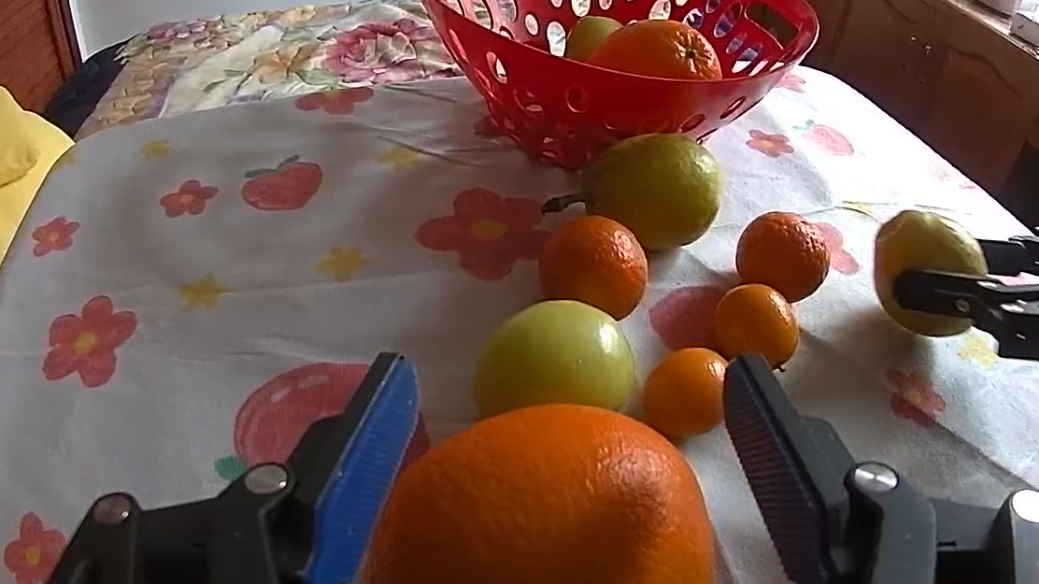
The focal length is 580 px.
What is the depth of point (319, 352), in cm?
21.3
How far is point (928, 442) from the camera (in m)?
0.203
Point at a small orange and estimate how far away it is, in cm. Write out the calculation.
Position in the image: (595, 263)
Opposite edges: (543, 248), (647, 279)
Span in pixels = sqrt((647 - 543)^2 + (279 - 248)^2) = 109 px
Real span ≈ 4.3 cm
Distance = focal length * real span / span in pixels = 580 * 4.3 / 109 = 22.9 cm
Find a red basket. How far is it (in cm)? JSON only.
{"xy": [502, 10], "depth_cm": 39.2}
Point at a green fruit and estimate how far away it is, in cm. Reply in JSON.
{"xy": [559, 352], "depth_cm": 17.6}
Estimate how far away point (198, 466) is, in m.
0.162
